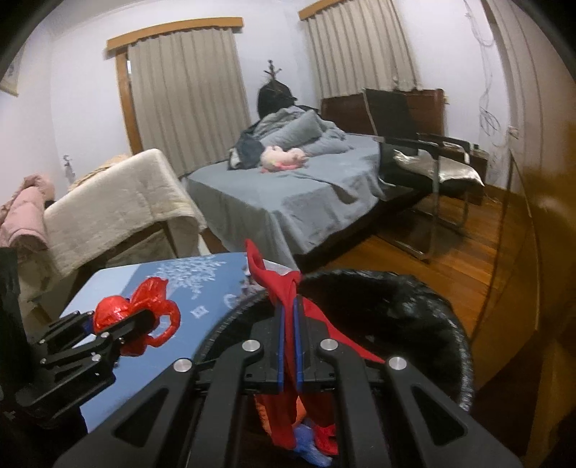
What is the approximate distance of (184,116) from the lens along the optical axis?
7.036 feet

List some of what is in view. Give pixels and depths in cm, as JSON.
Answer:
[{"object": "bin", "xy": [414, 299], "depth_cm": 24.9}, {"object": "black chair", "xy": [421, 158], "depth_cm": 104.8}, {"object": "red cloth", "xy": [285, 283], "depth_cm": 12.8}, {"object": "red bag", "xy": [115, 313], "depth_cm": 12.9}, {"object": "draped armchair", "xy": [118, 202], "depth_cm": 61.5}, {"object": "grey bed", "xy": [288, 186], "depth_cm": 97.7}]

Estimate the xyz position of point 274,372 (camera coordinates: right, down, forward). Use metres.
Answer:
(-0.005, 0.045, 0.068)

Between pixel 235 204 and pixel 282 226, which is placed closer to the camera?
pixel 282 226

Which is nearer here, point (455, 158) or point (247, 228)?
point (247, 228)

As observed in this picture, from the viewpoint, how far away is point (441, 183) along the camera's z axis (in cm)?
80.0

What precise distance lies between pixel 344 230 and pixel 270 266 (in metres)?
0.74

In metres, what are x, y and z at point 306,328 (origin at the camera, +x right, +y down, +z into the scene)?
(0.008, 0.036, 0.092)

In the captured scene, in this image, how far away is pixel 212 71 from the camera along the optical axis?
2.08m

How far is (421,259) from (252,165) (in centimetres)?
134.3

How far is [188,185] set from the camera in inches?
81.10

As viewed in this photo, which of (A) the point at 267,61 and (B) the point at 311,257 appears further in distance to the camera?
(A) the point at 267,61

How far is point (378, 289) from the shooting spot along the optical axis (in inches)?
11.74

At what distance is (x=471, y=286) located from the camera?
0.81 meters

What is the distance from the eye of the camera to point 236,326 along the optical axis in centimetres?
29.8

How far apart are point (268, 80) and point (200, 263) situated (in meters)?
3.22

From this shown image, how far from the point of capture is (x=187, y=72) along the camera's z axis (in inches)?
74.58

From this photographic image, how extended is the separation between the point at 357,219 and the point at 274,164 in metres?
0.57
